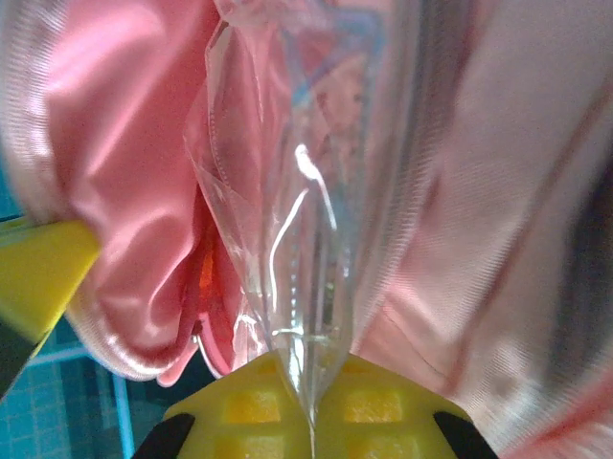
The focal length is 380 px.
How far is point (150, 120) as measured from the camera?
0.148m

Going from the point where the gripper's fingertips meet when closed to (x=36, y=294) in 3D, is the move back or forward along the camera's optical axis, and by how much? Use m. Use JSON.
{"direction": "forward", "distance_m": 0.031}

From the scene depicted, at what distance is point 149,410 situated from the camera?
27.39 inches

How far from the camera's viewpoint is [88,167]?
132mm

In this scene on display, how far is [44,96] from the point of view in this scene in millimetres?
110

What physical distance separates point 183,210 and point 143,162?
3.2 centimetres

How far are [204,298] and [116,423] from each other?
2.061 feet

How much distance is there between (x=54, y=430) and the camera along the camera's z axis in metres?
0.631

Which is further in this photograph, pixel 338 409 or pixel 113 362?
pixel 113 362

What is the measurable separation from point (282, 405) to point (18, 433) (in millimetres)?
779

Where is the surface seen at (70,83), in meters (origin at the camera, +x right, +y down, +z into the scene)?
(-0.074, -0.047, 0.115)

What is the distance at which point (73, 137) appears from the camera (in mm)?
125

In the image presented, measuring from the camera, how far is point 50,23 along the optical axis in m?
0.101

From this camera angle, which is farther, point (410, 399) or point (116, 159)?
point (116, 159)

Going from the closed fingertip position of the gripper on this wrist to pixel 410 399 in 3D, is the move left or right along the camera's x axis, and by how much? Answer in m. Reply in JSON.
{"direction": "right", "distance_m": 0.017}

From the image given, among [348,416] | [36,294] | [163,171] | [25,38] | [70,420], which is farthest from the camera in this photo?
[70,420]

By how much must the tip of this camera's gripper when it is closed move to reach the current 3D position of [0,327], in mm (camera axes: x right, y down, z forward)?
(-100, -4, 26)

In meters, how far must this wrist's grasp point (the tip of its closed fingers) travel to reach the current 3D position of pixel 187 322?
0.129

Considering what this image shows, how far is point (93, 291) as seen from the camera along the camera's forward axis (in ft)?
0.485

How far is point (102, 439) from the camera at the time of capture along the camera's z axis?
0.660 meters

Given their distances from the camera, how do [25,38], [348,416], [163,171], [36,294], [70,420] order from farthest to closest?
[70,420] > [163,171] > [36,294] > [25,38] > [348,416]

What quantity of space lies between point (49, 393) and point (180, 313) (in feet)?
2.027

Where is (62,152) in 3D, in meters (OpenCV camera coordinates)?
(-0.081, -0.027, 0.123)

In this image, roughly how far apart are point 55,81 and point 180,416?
0.345 feet

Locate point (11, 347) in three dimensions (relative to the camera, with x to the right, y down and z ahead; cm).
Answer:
(-9.7, 3.8, 12.2)

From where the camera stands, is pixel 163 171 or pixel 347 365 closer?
pixel 347 365
